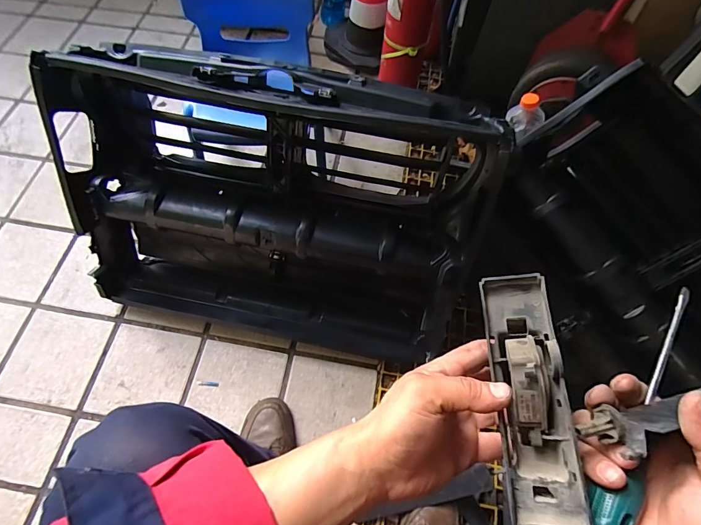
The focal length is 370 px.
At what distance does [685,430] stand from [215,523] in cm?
30.0

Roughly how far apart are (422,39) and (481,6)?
175mm

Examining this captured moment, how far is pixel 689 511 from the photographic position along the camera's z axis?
22.8 cm

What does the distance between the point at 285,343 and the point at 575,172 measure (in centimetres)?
80.1

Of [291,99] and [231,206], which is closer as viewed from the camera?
[291,99]

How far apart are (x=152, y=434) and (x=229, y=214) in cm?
48.8

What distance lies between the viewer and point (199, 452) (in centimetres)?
28.5

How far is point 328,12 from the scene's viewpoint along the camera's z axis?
4.565ft

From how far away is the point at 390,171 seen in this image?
115.0 cm

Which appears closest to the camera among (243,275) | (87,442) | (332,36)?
(87,442)

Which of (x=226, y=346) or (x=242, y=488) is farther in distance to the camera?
(x=226, y=346)

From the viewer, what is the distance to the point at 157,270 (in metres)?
0.965

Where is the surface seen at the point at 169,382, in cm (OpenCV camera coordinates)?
(-41.9, 27.7, 84.7)

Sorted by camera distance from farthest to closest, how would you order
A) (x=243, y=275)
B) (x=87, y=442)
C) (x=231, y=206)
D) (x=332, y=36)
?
1. (x=332, y=36)
2. (x=243, y=275)
3. (x=231, y=206)
4. (x=87, y=442)

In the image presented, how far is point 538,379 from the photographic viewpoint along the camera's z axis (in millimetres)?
260

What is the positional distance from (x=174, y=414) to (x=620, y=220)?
92.8 cm

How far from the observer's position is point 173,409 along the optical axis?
1.208ft

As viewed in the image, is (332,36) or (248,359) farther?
(332,36)

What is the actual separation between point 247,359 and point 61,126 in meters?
0.933

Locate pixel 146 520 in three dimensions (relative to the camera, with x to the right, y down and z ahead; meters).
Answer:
(-0.128, 0.162, 0.230)

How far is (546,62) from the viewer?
94.1 centimetres

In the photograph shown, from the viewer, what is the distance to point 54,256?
1020mm

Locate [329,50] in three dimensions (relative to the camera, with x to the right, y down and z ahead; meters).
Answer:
(-0.079, -0.776, 1.345)
